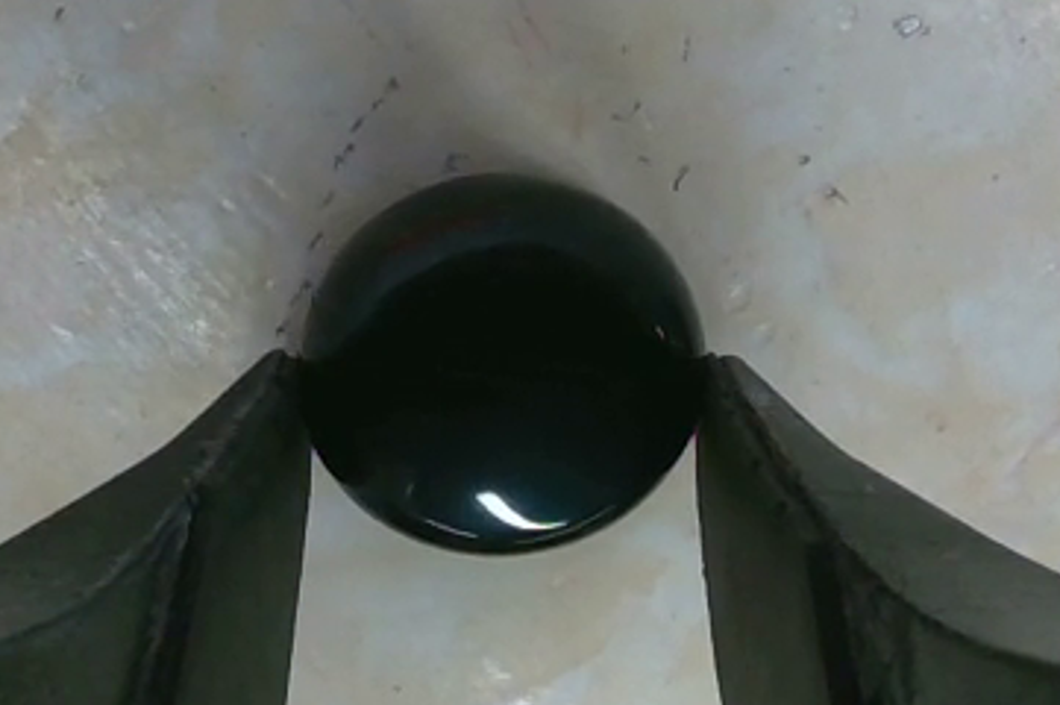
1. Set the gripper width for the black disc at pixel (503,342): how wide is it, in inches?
about 1.8 inches
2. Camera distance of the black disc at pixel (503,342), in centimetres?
about 12.9 centimetres
